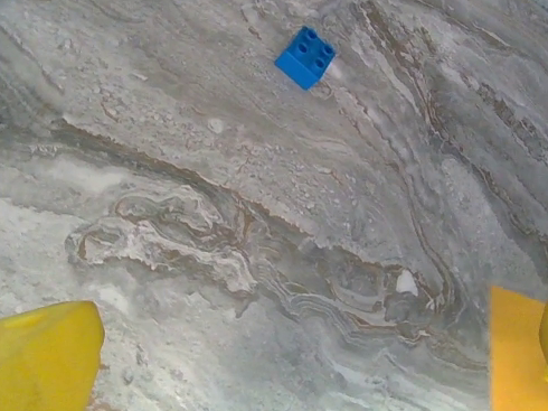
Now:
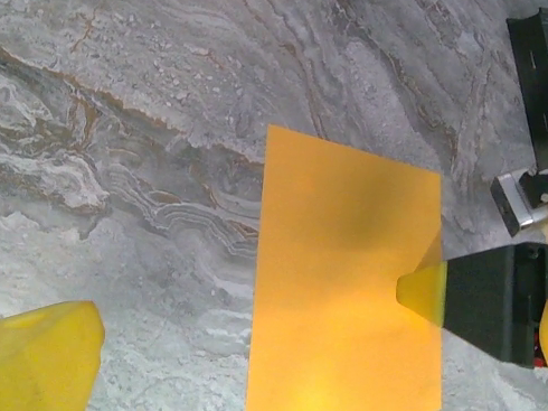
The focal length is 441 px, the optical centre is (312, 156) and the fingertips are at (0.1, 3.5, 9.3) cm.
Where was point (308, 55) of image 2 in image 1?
[409, 171]
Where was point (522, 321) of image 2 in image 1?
out of view
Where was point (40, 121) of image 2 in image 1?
[215, 224]
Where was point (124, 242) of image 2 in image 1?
[266, 323]
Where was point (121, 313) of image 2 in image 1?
[261, 383]
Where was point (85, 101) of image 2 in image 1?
[244, 209]
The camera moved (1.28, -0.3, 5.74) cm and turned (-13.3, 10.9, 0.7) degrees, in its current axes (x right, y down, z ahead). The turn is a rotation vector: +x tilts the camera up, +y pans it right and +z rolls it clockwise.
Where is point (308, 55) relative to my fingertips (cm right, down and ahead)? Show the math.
Match in image 1: (409, 171)
Lens distortion: small
With the camera's turn undone = (409, 171) rotated by (13.3, -10.9, -0.7) degrees = (324, 67)
Parallax in x = 324 - 308 = 16 px
Pixels from centre = 324 - 312 = 12 px
Depth = (focal length * move right - pixels from centre * move ahead) / parallax = (441 * 1.28 - 12 * 5.74) / 16 = (564.48 - 68.88) / 16 = 495.6 / 16 = 31.0 cm
Right of the camera = (x - centre x) * depth / focal length = (308 - 312) * 31.0 / 441 = -0.3 cm
Down from the camera = (y - centre y) * depth / focal length = (55 - 156) * 31.0 / 441 = -7.1 cm
Offset = (right, down, depth) - fingertips = (-0.3, -7.1, 31.0) - (0.1, 3.5, 9.3) = (-0.4, -10.6, 21.7) cm
Between the fingers? no
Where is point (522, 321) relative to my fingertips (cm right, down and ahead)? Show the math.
Match in image 1: out of view, so can't triangulate
Depth by eye: about 22.6 cm
Right of the camera: about 11.0 cm
Down from the camera: about 8.6 cm
Offset = (right, down, depth) - fingertips = (11.0, 8.6, 22.6) - (0.1, 3.5, 9.3) = (10.9, 5.1, 13.3) cm
Between the fingers? no
